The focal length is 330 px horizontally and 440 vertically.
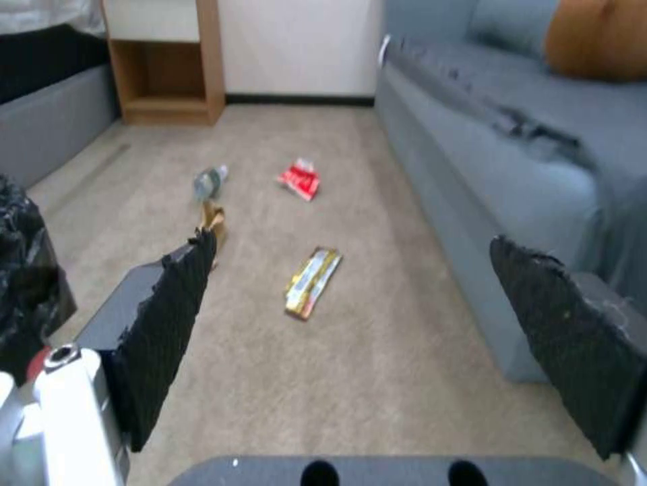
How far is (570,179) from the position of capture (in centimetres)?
40.6

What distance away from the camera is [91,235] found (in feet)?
2.779

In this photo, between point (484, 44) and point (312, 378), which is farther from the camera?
point (484, 44)

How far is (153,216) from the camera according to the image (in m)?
0.923

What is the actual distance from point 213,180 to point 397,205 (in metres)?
0.562

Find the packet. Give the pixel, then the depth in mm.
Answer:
(300, 179), 1069 mm

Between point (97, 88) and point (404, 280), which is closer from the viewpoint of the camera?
point (404, 280)

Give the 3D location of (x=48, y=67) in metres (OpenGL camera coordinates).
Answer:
(-0.957, 0.464, -1.129)

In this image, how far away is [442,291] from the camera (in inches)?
28.99

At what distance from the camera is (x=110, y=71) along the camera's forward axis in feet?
4.785

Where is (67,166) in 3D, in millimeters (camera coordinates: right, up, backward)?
(-906, 209, -1145)

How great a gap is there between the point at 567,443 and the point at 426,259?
39.7 centimetres

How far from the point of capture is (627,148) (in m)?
0.429

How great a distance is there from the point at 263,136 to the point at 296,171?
1.387 feet

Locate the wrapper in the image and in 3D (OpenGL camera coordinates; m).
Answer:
(313, 281), at (-0.026, -0.060, -0.727)

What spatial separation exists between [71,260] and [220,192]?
412 millimetres

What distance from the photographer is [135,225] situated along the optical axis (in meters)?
0.886

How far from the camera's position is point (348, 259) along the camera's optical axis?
808 mm

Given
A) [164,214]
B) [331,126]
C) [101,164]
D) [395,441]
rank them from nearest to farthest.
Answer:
1. [395,441]
2. [164,214]
3. [101,164]
4. [331,126]
